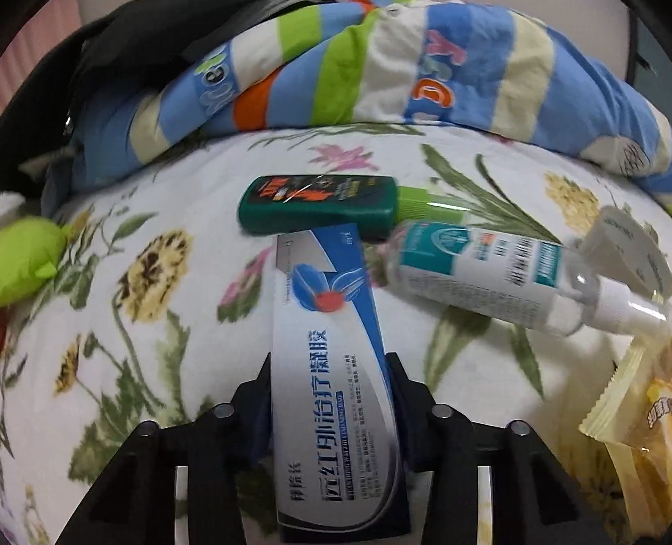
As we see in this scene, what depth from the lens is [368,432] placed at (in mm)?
76

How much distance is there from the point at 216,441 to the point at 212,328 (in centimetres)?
8.9

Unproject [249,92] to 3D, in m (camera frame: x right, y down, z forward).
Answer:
(-0.102, -0.216, 0.262)

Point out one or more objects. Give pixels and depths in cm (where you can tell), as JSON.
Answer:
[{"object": "black jacket", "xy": [129, 46]}, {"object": "green bottle", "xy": [318, 202], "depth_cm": 16.3}, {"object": "clear spray bottle", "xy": [490, 279]}, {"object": "striped quilt", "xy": [380, 72], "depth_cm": 22.3}]

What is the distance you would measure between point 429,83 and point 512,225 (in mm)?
183

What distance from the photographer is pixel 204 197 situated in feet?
0.75

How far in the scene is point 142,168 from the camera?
1.002ft

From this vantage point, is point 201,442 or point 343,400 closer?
point 201,442

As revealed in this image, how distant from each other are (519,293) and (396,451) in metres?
0.07

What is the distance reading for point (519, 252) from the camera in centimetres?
9.1

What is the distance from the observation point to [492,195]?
18.4 centimetres

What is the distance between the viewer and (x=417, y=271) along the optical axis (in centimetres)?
11.9

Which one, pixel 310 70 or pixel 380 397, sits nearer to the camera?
pixel 380 397

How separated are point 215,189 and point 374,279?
180 millimetres

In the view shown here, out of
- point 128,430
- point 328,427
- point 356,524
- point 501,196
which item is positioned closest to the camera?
point 356,524

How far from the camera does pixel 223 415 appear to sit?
7.1cm

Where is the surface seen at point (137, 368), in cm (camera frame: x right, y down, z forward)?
(-12.1, 5.6, 12.6)

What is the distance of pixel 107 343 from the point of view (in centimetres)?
13.9
